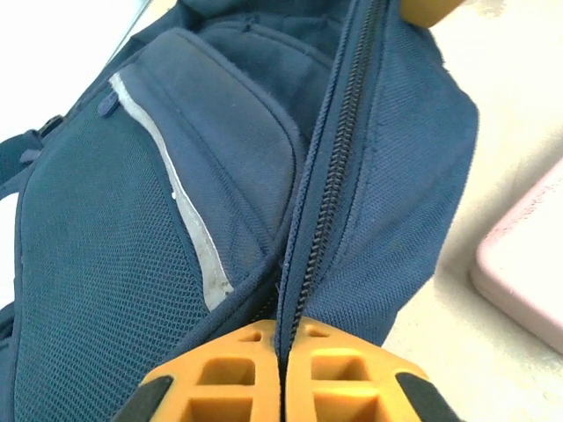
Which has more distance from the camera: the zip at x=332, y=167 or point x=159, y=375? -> the zip at x=332, y=167
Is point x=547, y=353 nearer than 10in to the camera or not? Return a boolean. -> true
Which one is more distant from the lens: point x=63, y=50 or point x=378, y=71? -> point x=63, y=50
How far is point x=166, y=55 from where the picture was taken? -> 9in
